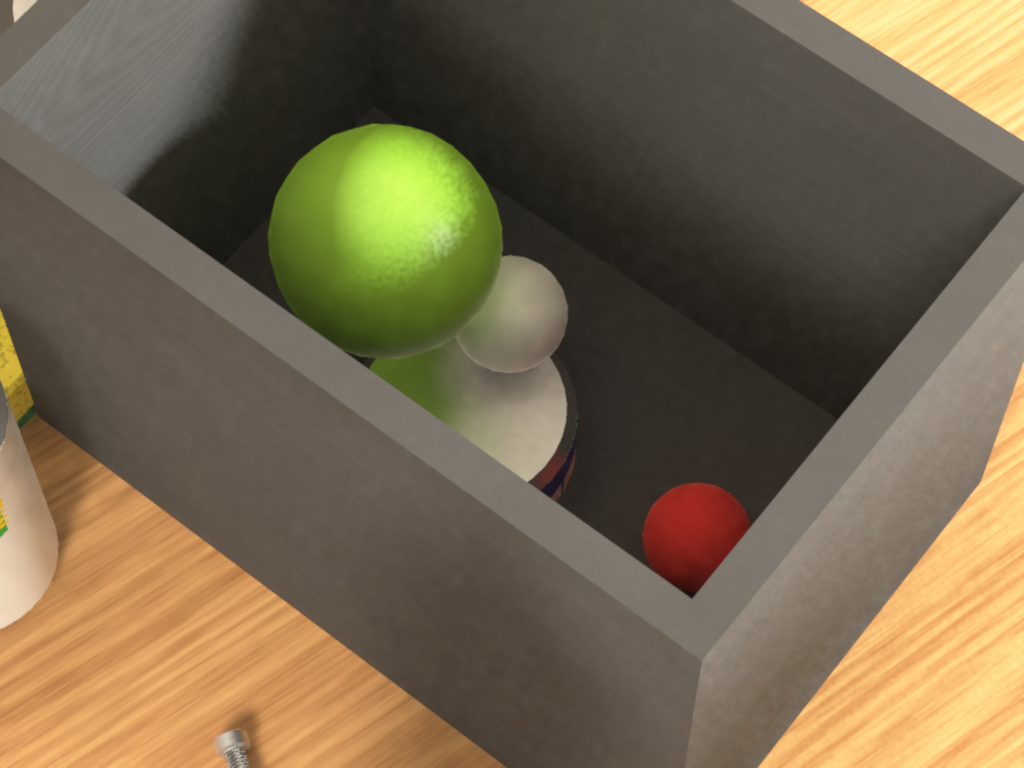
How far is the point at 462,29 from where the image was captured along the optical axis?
1014 millimetres

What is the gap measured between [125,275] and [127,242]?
22 millimetres

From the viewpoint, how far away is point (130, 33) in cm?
91.1

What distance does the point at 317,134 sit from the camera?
3.560 feet

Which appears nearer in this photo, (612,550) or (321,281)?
(612,550)

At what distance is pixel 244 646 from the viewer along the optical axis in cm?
101.3

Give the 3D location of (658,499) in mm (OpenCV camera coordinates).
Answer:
(54, 42, 1008)

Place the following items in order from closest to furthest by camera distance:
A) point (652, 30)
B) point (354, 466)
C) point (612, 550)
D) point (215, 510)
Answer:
point (612, 550) → point (354, 466) → point (652, 30) → point (215, 510)

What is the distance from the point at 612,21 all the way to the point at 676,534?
0.187m

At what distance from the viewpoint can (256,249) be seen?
108.5 centimetres

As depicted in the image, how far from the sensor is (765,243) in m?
0.983

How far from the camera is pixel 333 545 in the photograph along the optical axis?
0.927 meters

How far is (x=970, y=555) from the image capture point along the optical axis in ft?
3.374

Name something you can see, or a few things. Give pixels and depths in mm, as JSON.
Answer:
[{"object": "ball", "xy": [517, 319], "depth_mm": 987}]

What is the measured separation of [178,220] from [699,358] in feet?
0.678

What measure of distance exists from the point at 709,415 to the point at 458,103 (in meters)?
0.154

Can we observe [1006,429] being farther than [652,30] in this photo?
Yes

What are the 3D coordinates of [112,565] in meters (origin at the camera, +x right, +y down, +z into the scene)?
(-0.149, 0.068, 1.027)
